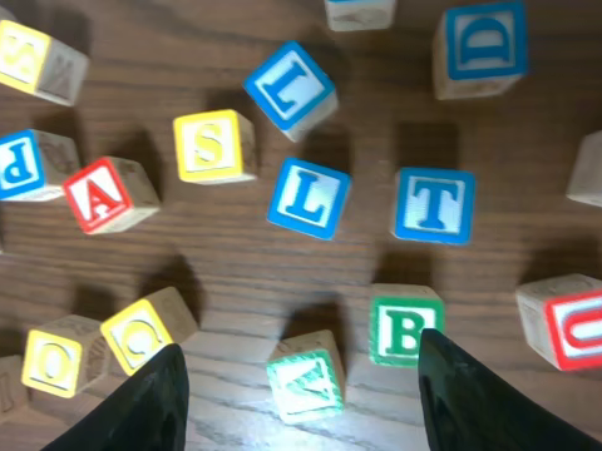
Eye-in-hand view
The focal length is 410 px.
**Question:** In the camera image, does the yellow block at (20,44) fail to be on the gripper's left?
**Answer:** No.

**Question:** Which direction, right or left, would the yellow block at (20,44) need to go to end up on the other side of the yellow cube at (215,139) as seen by the camera?
**Answer:** Right.

**Question:** If we want the green block at (408,311) and the yellow cube at (215,139) less likely to touch, which way should the green block at (408,311) be nudged sideways in the picture, right or left?
**Answer:** Right.

